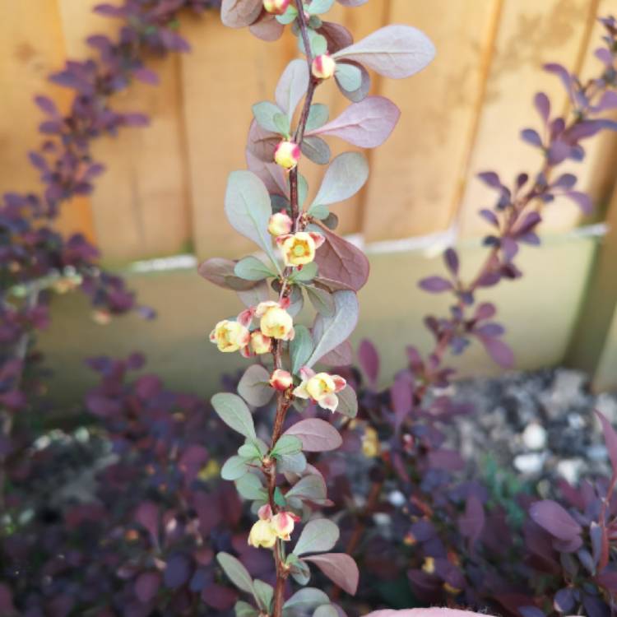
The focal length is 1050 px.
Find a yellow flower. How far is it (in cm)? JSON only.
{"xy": [320, 387], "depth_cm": 24.5}
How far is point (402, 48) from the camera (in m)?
0.245
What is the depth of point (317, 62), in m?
0.242
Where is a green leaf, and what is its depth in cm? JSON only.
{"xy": [249, 209], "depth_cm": 25.0}
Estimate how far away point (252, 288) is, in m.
0.266
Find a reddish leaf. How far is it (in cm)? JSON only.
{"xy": [364, 122], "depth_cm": 25.3}
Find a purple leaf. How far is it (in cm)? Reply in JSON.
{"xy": [392, 51], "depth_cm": 24.6}
